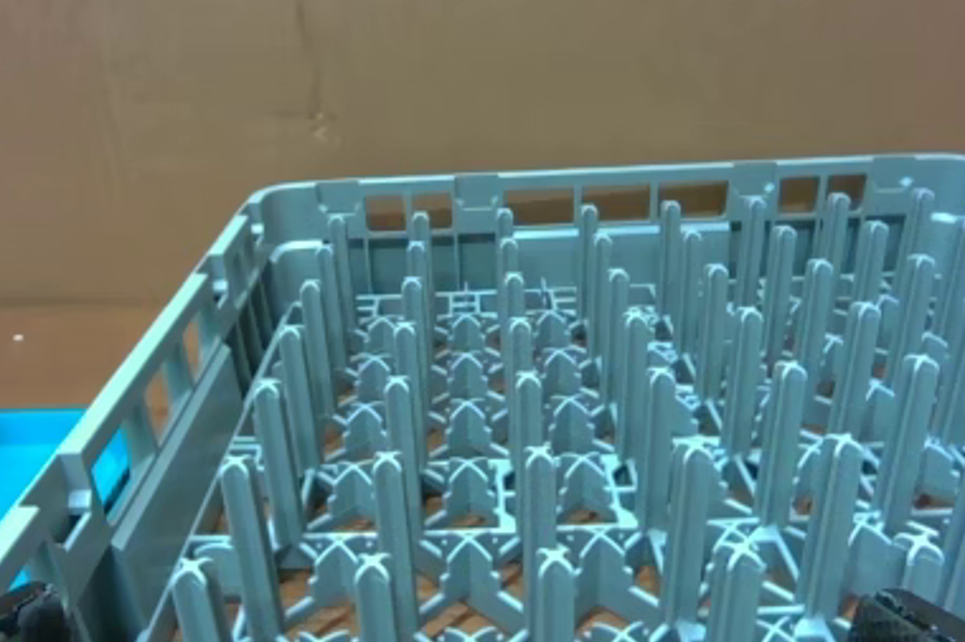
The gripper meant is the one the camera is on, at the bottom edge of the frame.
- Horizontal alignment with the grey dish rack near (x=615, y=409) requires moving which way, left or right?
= right
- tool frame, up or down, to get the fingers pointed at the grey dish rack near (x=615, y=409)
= down
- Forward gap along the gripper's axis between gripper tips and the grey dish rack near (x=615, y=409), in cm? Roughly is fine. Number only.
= 32
